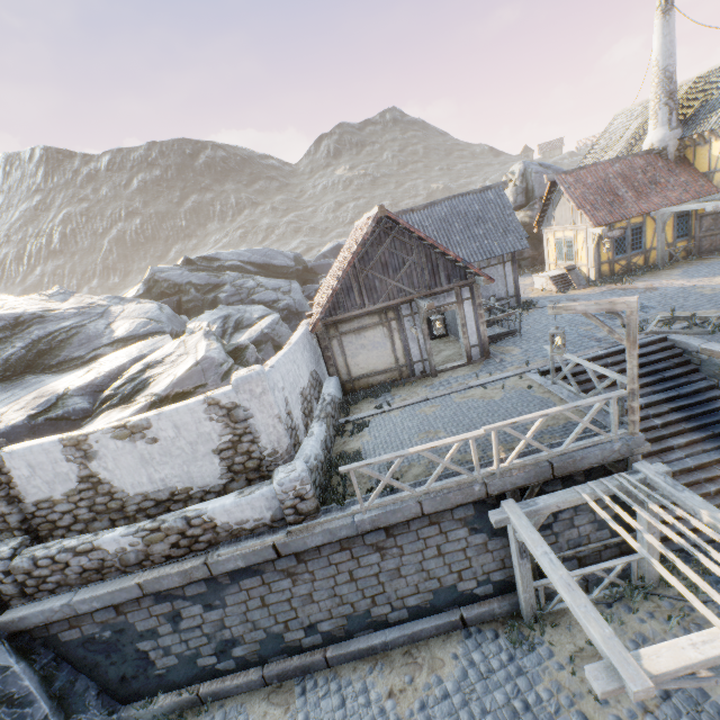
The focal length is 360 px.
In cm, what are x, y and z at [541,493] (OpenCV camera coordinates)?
(398, 292, 788)

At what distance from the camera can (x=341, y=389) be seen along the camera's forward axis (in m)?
13.0

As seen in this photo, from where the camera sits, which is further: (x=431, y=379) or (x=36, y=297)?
(x=36, y=297)

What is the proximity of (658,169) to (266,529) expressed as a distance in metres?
24.7

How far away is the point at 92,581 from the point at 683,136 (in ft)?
95.4

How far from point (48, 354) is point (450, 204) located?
2034 centimetres

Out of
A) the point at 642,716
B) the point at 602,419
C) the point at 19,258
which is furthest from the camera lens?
the point at 19,258

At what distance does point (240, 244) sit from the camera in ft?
248

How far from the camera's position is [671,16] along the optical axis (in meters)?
17.2

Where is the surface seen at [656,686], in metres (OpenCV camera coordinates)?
(3.64, 4.01, 4.42)

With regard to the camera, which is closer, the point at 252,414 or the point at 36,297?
the point at 252,414

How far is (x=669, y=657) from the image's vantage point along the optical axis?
14.3ft

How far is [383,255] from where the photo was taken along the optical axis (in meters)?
11.6

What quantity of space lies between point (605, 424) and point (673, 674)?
4.90m

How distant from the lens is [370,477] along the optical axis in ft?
28.3

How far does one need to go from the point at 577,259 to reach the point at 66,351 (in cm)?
2615

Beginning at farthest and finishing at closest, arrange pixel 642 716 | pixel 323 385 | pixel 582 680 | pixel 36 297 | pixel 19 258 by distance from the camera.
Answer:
pixel 19 258 > pixel 36 297 > pixel 323 385 > pixel 582 680 > pixel 642 716

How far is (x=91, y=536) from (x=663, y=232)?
25463 millimetres

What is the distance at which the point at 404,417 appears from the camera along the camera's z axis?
1088cm

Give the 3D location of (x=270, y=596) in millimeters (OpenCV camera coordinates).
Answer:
(-1952, 5167, 7855)

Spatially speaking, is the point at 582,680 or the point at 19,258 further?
the point at 19,258

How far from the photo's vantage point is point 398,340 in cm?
1280

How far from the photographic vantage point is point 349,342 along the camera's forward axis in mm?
12648
